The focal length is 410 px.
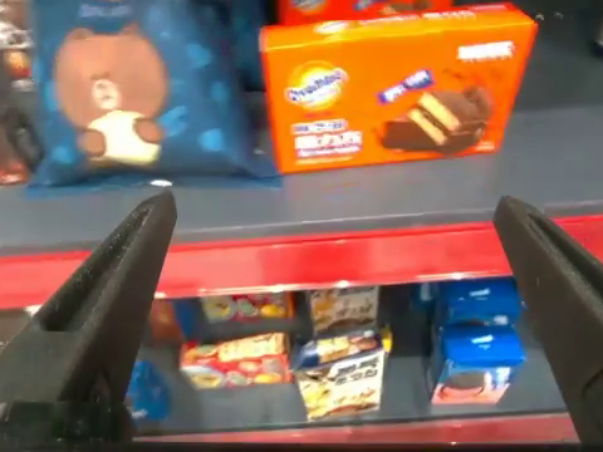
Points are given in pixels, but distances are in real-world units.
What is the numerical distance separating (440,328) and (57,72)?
48.1 cm

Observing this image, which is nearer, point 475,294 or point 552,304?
point 552,304

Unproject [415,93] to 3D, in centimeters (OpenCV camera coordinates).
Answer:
(7.9, -9.1, 28.3)

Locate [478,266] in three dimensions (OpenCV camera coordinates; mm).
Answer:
(130, 30, 299)

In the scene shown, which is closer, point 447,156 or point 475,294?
point 447,156

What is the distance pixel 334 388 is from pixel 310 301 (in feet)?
0.437

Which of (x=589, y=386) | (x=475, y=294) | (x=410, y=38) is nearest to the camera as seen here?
(x=589, y=386)

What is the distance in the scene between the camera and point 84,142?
0.950ft

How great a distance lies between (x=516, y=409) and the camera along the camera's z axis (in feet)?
1.823

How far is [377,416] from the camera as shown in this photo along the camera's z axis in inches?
22.18

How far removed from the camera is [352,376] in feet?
1.628

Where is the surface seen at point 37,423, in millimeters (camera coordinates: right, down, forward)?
(-40, 30, 61)

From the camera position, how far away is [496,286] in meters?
0.556

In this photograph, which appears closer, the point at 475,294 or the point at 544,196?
the point at 544,196

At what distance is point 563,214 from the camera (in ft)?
0.947

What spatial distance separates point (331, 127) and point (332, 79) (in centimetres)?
3.6

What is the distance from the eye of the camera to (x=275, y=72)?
0.859ft

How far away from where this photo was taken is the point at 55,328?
0.076m

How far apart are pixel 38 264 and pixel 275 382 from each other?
0.423m

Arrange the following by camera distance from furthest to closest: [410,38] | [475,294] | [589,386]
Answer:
1. [475,294]
2. [410,38]
3. [589,386]

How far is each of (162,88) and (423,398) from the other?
1.716ft

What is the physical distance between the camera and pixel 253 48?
15.24 inches

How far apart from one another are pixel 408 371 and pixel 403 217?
15.33 inches
